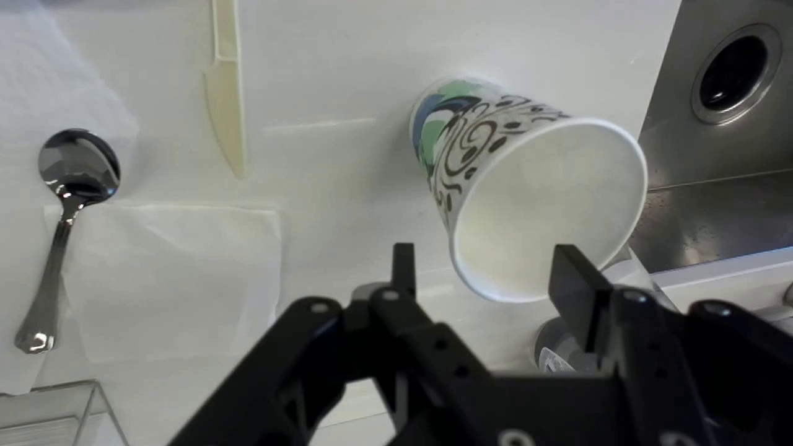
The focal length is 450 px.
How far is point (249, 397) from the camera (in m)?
0.09
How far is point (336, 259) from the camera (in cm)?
31.5
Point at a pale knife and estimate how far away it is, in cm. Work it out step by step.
Position in the image: (226, 111)
Opposite edges: (204, 90), (241, 88)
Apparent span = √((241 - 204)² + (90 - 88)²) = 37 px
Real span ≈ 1.8 cm
Depth = focal length × real span / apparent span = 450 × 1.8 / 37 = 21.9 cm
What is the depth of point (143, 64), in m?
0.22
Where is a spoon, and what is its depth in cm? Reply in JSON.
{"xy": [59, 260], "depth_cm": 26.2}
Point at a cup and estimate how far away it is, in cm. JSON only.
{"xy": [474, 139], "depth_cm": 18.4}
